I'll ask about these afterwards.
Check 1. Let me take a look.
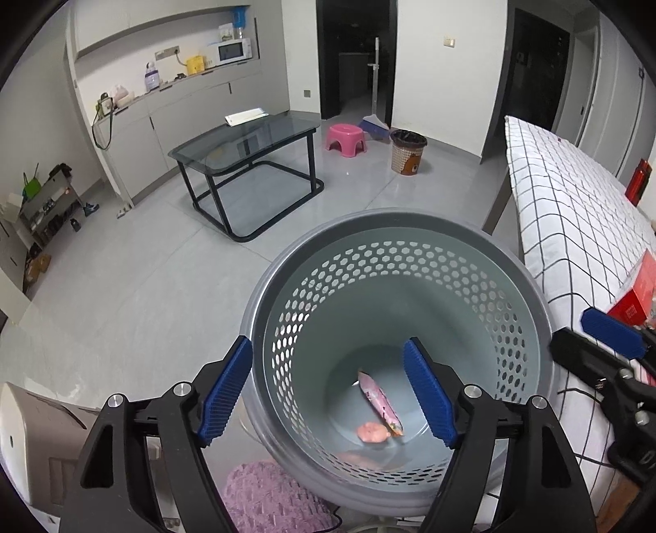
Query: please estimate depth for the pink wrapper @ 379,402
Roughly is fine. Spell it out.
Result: Thirty-four centimetres
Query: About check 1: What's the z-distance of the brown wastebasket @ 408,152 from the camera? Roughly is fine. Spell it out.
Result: One hundred forty-seven centimetres
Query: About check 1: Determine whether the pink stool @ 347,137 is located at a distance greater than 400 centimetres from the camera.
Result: No
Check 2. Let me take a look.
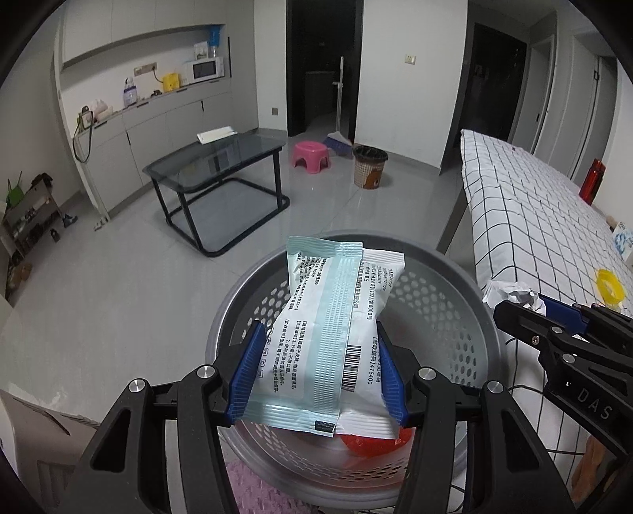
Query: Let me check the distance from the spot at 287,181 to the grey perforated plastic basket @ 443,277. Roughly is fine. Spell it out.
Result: One hundred seventy-two centimetres
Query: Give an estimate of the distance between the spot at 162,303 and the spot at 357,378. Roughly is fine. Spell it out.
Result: One hundred twenty-two centimetres
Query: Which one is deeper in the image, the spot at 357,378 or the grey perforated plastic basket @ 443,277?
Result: The grey perforated plastic basket @ 443,277
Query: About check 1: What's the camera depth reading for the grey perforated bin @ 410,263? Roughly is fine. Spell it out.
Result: Twenty-eight centimetres
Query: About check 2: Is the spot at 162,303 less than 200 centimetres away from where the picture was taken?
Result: Yes
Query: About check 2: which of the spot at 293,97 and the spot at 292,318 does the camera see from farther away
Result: The spot at 293,97
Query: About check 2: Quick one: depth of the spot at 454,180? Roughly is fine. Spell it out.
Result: One hundred ninety-seven centimetres
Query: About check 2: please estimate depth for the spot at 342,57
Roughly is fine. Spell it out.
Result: One hundred forty-six centimetres
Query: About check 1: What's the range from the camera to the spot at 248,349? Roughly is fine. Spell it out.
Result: Eleven centimetres
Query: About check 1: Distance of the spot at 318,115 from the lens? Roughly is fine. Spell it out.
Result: Two hundred forty-three centimetres
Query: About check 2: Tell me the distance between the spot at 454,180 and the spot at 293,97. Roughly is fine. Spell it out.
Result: One hundred ninety-one centimetres
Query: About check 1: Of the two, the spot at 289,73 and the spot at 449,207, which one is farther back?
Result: The spot at 289,73
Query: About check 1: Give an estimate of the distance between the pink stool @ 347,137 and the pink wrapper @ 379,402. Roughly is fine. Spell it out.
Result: One hundred eighty-one centimetres
